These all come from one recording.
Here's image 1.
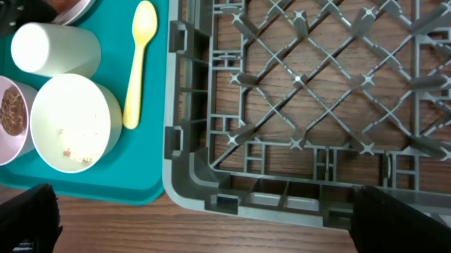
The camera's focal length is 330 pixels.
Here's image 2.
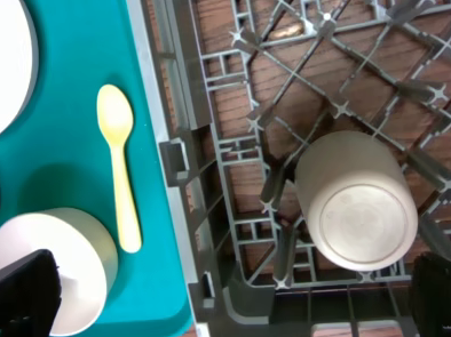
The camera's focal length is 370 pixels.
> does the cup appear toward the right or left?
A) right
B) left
A) right
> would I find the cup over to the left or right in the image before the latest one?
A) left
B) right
A) left
